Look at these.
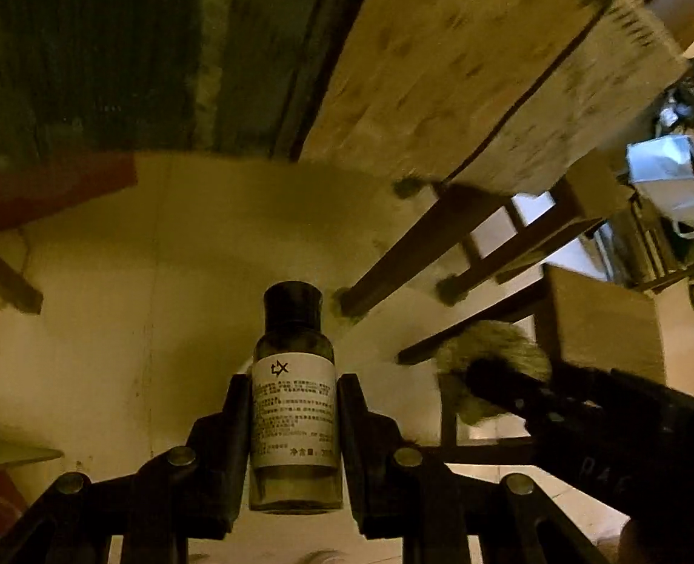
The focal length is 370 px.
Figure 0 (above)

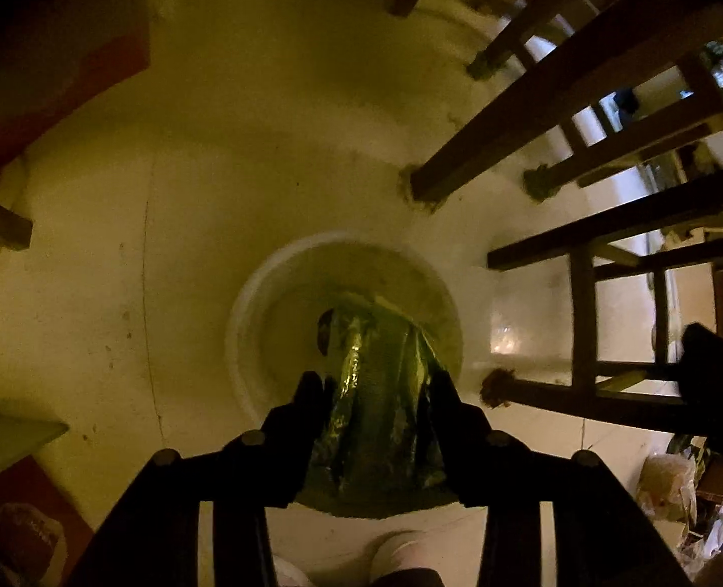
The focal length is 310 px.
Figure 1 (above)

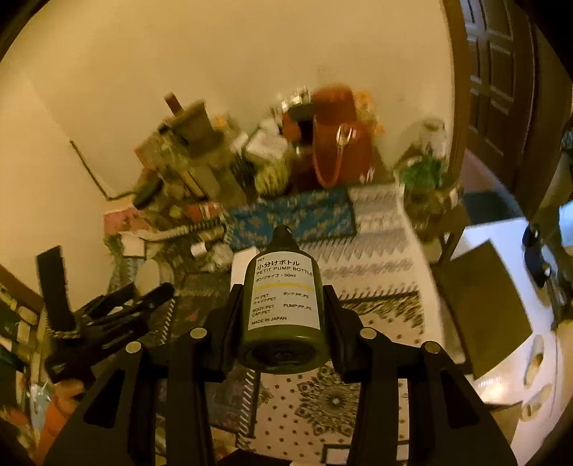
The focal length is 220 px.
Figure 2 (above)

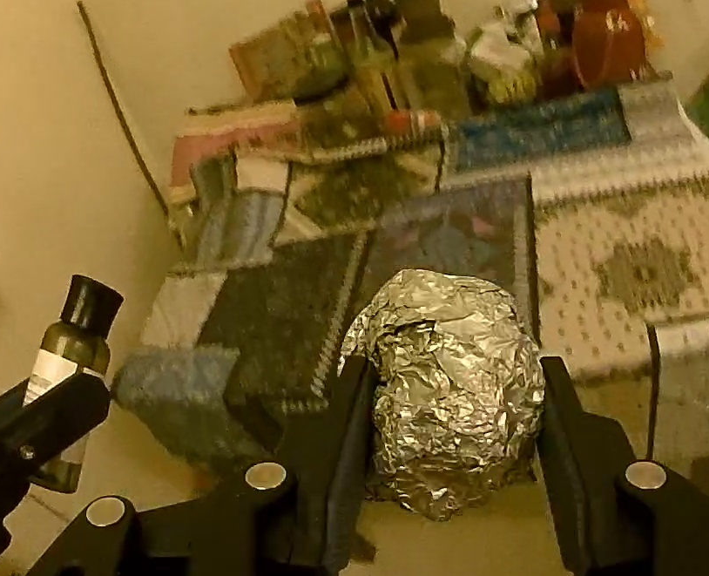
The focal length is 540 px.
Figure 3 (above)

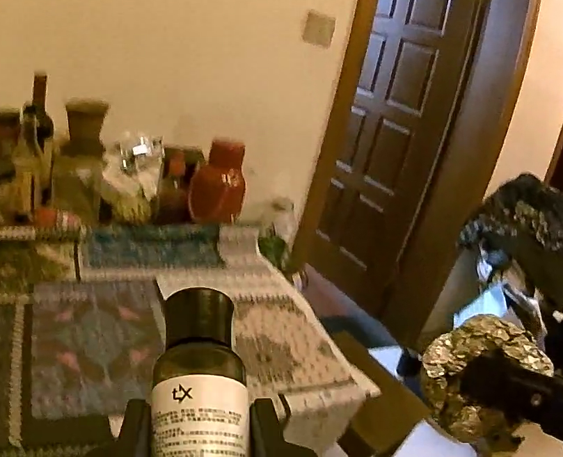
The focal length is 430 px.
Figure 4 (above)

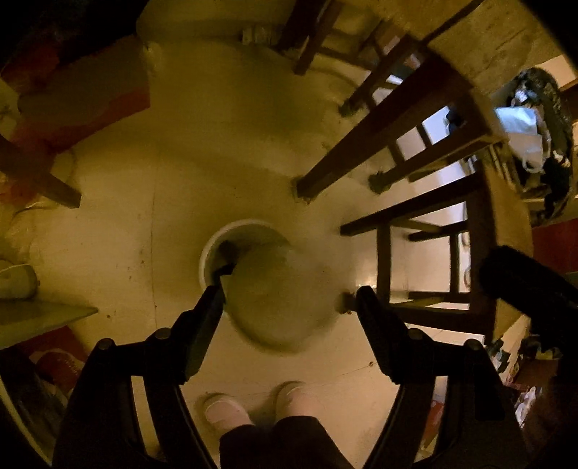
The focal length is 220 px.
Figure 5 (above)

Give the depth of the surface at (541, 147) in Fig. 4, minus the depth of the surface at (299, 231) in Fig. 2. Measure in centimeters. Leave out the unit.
137
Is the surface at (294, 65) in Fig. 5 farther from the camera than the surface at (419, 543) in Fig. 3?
No.
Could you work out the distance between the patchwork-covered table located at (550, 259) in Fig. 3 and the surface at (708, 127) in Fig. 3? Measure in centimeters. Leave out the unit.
58
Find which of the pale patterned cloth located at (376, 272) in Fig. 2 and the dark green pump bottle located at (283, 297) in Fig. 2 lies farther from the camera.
pale patterned cloth
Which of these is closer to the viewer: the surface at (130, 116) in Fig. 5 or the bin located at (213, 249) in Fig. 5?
bin located at (213, 249) in Fig. 5
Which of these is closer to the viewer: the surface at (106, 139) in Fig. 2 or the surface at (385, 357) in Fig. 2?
surface at (385, 357) in Fig. 2
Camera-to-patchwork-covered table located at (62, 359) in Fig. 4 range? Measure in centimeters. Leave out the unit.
45
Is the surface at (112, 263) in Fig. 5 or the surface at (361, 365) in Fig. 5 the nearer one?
surface at (112, 263) in Fig. 5
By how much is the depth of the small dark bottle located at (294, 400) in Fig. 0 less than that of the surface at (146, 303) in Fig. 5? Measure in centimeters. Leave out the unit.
34
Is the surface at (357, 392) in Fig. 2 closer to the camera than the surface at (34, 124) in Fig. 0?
No.
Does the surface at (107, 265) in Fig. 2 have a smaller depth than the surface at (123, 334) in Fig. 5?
No.
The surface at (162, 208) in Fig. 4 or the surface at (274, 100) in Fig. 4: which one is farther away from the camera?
surface at (274, 100) in Fig. 4
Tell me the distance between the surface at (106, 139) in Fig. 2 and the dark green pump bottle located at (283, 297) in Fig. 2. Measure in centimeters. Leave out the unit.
102
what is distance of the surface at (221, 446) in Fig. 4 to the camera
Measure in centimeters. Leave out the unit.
9
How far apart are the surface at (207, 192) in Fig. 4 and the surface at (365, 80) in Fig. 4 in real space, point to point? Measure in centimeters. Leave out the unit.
161
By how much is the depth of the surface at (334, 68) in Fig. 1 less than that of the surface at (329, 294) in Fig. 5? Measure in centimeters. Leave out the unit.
14
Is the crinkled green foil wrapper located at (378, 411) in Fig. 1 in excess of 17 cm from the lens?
No.
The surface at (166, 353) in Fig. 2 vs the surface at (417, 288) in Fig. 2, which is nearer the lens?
surface at (166, 353) in Fig. 2
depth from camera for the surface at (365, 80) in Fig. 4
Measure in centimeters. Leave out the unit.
211
